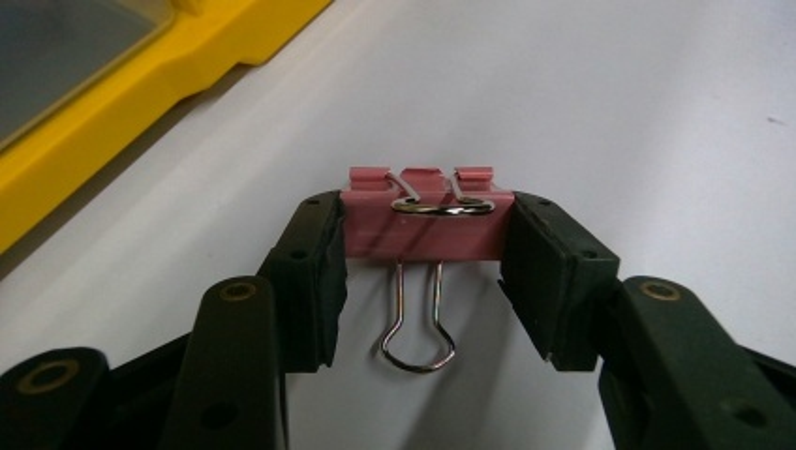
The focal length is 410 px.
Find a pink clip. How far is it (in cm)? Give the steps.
Position in the image: (421, 216)
Edge pixels: (346, 213), (507, 213)
Span in the image = 507 − 346 = 161 px
Real span ≈ 3.7 cm
Depth = focal length × real span / span in the image = 410 × 3.7 / 161 = 9.4 cm
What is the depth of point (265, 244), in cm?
12.1
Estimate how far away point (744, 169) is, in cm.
12.9
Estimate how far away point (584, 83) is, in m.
0.148
